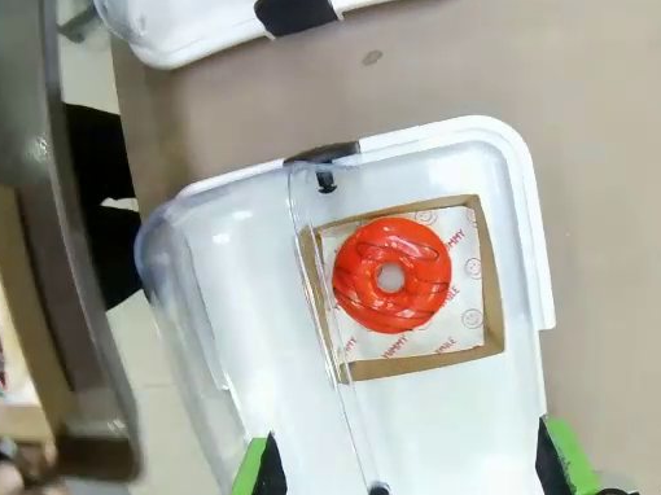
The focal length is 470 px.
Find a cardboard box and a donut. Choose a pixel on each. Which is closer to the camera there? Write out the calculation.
Cardboard box: pixel (373, 368), depth ≈ 38.9 cm
Donut: pixel (393, 249), depth ≈ 35.4 cm
Depths: 35.4 < 38.9
Answer: donut
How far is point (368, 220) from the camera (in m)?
0.356
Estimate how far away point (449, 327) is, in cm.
39.1
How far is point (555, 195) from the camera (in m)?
0.373
